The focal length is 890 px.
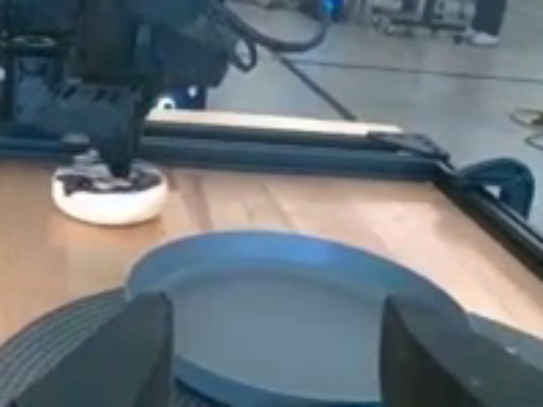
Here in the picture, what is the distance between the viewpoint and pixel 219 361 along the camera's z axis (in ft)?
1.492

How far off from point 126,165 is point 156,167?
0.326ft

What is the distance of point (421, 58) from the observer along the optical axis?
13.635 feet

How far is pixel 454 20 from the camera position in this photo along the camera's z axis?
4.474 meters

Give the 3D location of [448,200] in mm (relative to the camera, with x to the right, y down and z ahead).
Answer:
(148, -2, 770)

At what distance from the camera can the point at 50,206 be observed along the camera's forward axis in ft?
2.085

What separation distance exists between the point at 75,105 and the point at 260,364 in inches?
9.26

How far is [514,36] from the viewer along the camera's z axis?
449.9 cm

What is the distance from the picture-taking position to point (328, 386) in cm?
44.9

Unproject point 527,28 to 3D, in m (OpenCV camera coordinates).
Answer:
(1.261, -0.868, 4.548)

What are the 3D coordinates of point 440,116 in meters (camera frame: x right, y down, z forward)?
(0.606, -0.317, 3.302)

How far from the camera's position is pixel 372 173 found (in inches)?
31.37

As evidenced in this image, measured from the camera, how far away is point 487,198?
743mm

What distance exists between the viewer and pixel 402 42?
4398 mm
